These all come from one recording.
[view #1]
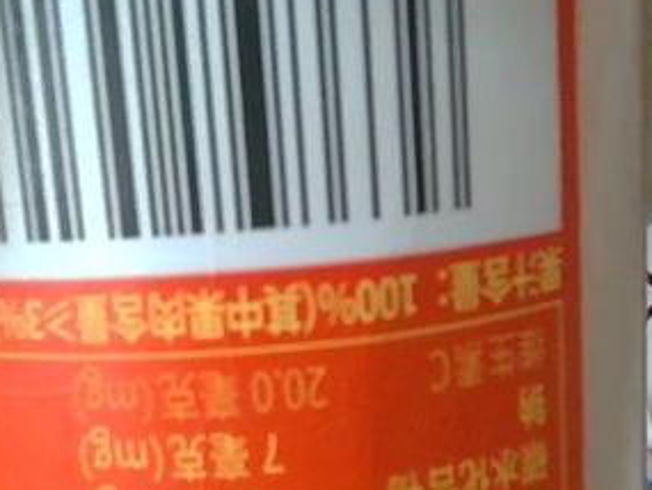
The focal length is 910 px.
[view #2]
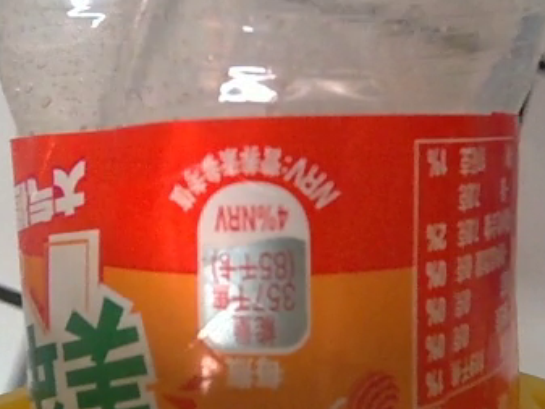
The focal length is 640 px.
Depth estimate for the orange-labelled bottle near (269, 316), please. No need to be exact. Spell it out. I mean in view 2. Fifty-seven millimetres
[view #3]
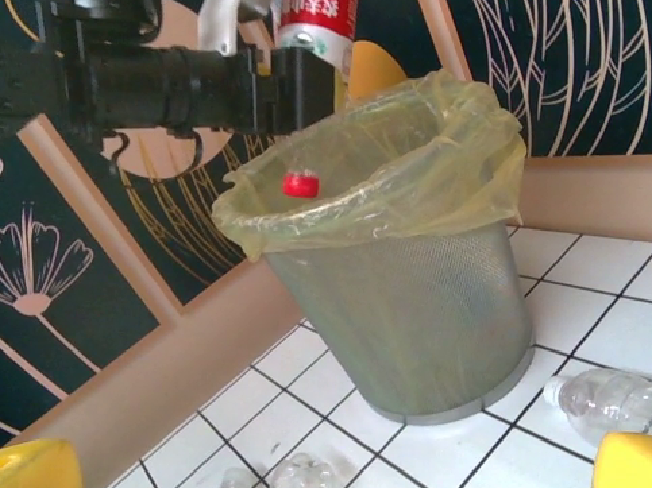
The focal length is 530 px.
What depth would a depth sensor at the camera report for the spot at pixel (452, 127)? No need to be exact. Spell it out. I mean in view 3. Four hundred twenty-three millimetres
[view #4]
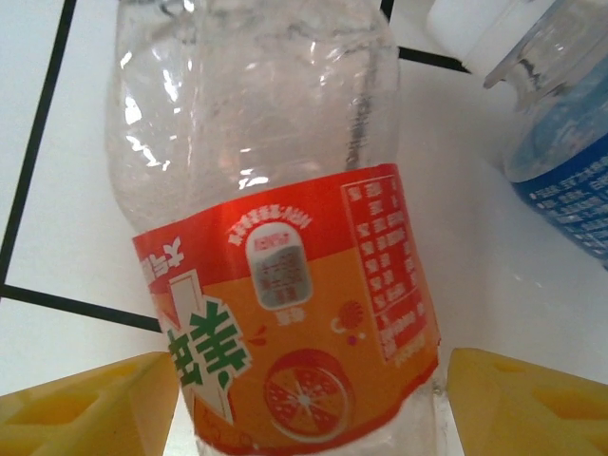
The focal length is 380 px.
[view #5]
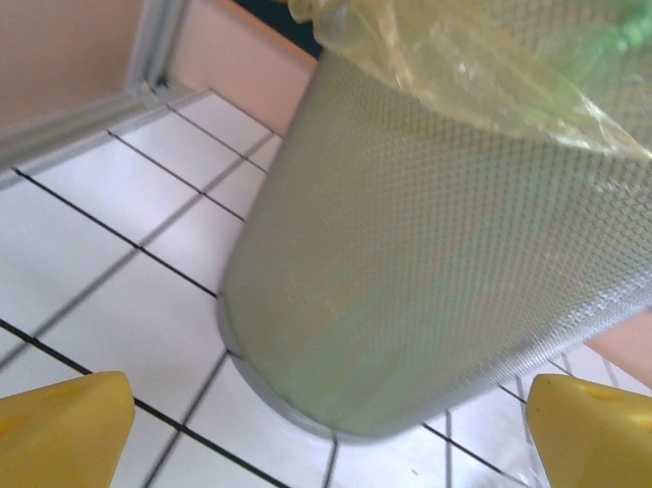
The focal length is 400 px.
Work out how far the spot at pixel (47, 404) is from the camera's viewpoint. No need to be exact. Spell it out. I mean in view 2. Sixty-four millimetres
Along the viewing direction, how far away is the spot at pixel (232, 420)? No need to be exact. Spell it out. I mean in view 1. Forty-six millimetres
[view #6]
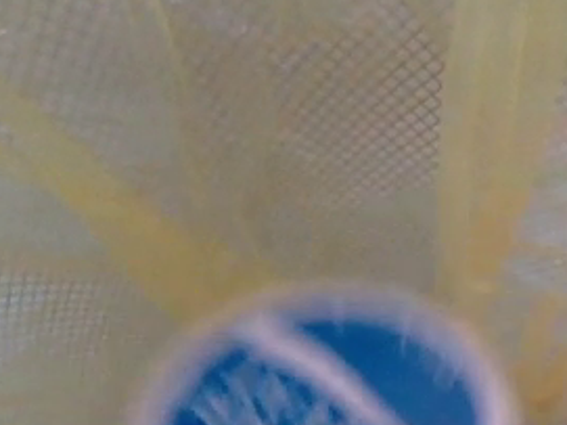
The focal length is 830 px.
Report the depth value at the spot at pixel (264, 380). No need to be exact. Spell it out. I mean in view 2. Fifty-seven millimetres
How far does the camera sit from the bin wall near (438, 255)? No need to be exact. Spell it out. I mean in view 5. One hundred seventy millimetres
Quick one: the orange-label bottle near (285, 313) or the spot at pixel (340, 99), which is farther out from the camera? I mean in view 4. The spot at pixel (340, 99)
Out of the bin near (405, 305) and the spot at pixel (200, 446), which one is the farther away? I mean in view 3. The spot at pixel (200, 446)
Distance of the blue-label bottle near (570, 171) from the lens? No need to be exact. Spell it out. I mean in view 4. Seventy-six millimetres
